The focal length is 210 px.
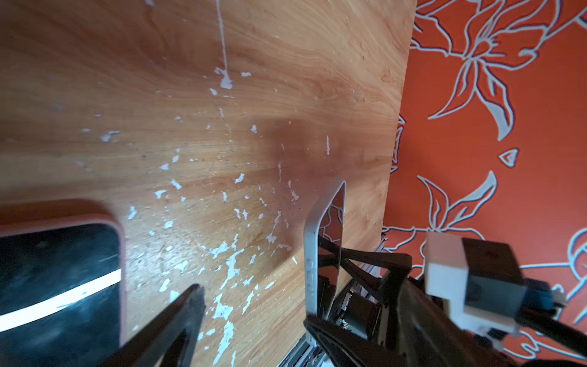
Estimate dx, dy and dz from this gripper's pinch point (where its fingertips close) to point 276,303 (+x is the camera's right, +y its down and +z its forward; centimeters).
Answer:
(-2.8, 10.5, 17.6)

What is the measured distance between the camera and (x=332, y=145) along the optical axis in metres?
0.31

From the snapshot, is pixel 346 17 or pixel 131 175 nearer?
pixel 131 175

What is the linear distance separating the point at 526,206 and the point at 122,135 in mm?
765

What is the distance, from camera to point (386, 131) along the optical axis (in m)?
0.51

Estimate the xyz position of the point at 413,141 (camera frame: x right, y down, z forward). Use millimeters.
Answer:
(354, -100, 634)

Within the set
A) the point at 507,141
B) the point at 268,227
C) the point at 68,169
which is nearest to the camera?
the point at 68,169

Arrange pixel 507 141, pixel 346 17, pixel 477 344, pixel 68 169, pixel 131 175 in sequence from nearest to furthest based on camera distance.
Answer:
pixel 477 344, pixel 68 169, pixel 131 175, pixel 346 17, pixel 507 141

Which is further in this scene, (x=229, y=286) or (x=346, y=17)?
(x=346, y=17)

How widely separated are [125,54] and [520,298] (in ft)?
0.82

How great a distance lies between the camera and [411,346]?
3.31 inches

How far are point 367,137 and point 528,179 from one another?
427 mm

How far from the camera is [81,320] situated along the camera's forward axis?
0.365 ft

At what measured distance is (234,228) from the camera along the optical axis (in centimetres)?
19.4

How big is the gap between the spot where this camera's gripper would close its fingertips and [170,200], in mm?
109

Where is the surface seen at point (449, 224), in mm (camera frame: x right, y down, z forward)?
(442, 132, 603)

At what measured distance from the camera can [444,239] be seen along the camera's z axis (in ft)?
0.46

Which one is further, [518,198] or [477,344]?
[518,198]

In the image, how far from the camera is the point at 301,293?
317mm

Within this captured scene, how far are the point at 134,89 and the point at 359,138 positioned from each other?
340 mm

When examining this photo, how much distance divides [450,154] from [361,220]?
1.098ft

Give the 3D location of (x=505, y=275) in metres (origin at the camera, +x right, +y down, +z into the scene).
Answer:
(0.113, 0.051, 0.113)

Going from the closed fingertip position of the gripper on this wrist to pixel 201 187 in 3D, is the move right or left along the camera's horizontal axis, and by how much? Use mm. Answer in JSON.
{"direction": "left", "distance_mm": 75}

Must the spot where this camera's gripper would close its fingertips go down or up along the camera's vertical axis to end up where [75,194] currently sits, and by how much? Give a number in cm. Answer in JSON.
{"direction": "up", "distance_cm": 4.2}

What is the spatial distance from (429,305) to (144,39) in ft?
0.62

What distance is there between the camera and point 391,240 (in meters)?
0.71

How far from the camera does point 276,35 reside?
0.19 metres
